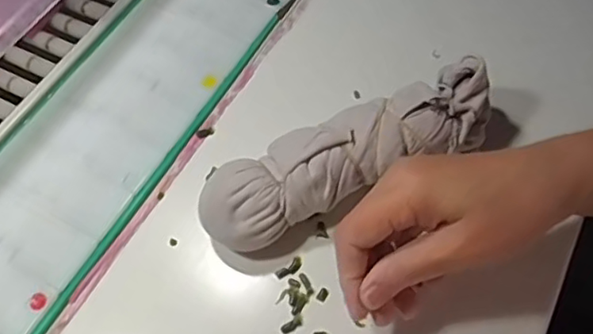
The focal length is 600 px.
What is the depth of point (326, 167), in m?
0.358
